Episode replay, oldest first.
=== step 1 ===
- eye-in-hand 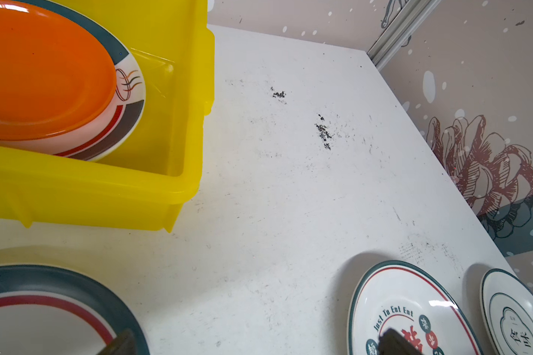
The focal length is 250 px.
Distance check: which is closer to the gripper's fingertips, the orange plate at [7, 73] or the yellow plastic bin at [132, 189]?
the yellow plastic bin
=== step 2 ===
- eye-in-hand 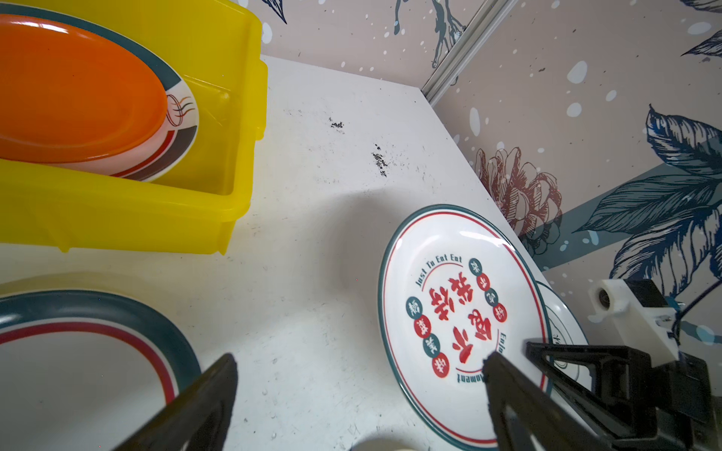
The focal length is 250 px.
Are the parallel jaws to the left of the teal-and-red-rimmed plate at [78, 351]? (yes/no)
no
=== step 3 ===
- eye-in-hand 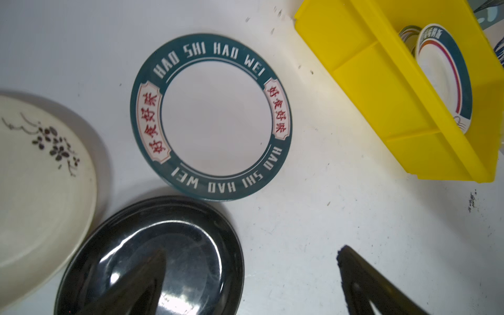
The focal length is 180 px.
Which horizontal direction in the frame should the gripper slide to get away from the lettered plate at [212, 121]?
right
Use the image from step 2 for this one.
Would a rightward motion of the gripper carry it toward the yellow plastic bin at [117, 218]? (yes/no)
no
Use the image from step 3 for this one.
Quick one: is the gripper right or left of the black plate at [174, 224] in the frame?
right
